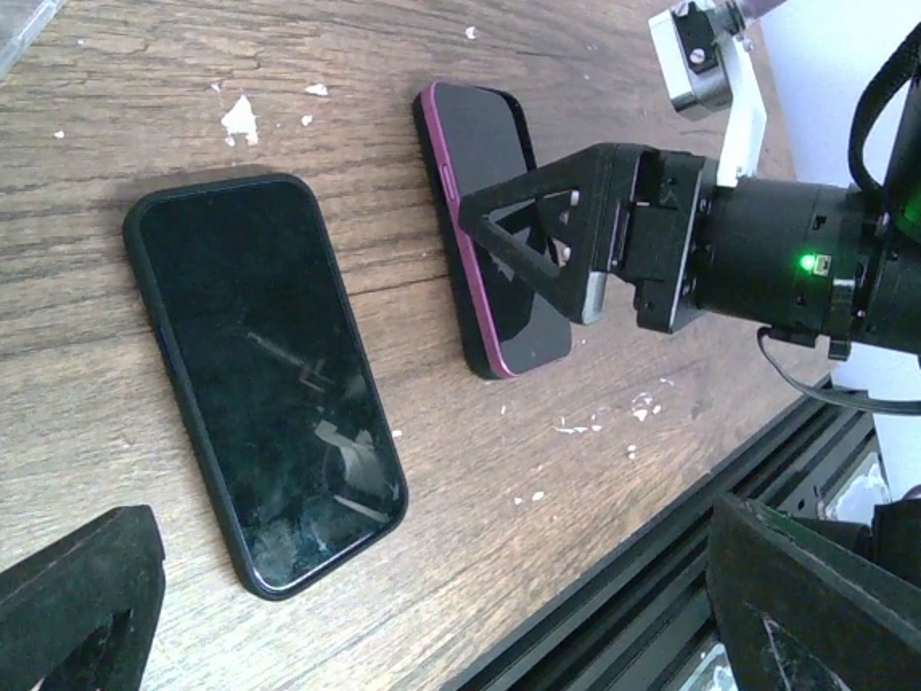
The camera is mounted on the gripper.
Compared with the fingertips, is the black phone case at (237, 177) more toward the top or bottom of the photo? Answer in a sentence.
The black phone case at (237, 177) is closer to the top edge than the fingertips.
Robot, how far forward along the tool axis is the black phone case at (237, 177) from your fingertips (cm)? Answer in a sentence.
To be level with the black phone case at (237, 177), the gripper must still advance 17.5 centimetres.
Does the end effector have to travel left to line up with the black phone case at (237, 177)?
Yes
